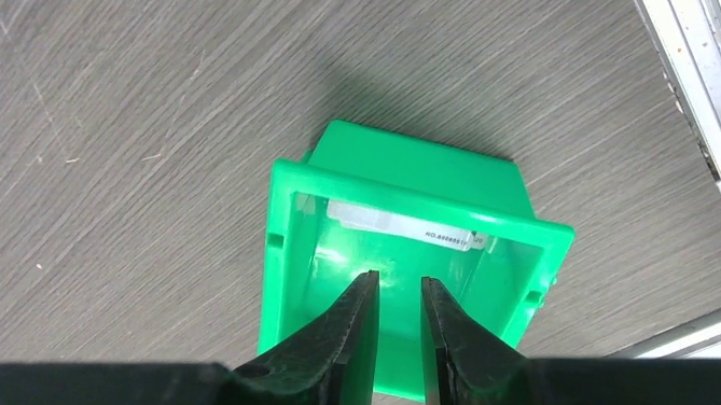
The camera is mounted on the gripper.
Is the fingertip distance to the green bin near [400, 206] shorter than 2 centimetres? (Y/N)
N

